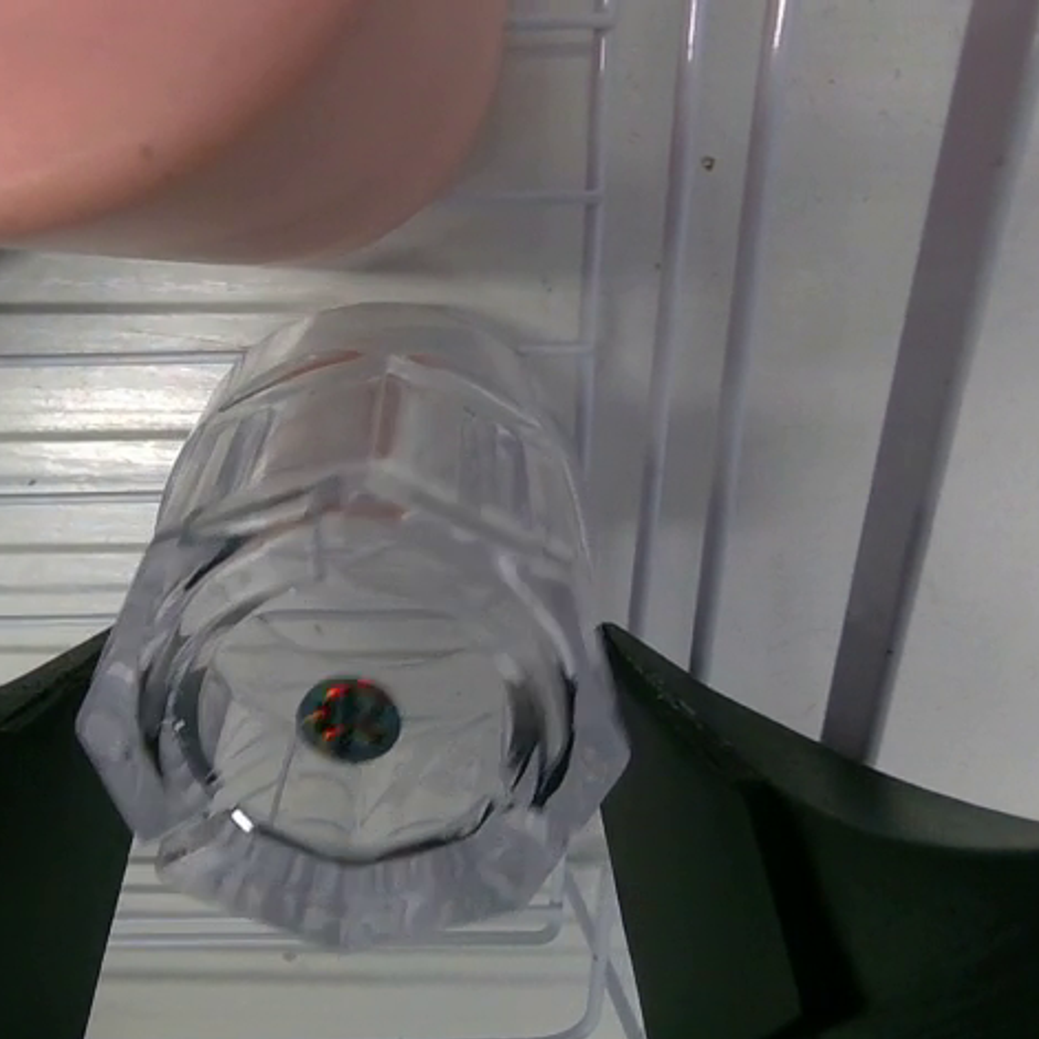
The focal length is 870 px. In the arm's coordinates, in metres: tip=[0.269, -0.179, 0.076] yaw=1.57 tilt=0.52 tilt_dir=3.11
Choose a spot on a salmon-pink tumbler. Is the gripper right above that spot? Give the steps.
Salmon-pink tumbler: pixel (104, 113)
Spot straight below the gripper: (372, 637)
Error right in the image ≈ -0.011 m
Error up in the image ≈ 0.074 m
Image right, in the arm's axes = (cos(yaw), sin(yaw)) = (cos(1.57), sin(1.57)) = (0.001, 1.000)
Image up, in the arm's axes = (-sin(yaw), cos(yaw)) = (-1.000, 0.001)
Move = error right × image right + error up × image up = -0.011 × (0.001, 1.000) + 0.074 × (-1.000, 0.001) = (-0.074, -0.011) m
New position = tip + move = (0.269, -0.179) + (-0.074, -0.011) = (0.195, -0.190) m
Distance to move = √((-0.074)² + (-0.011)²) = 0.075 m
Lined up (within 0.02 m)? 0.075 ≥ 0.02, so no
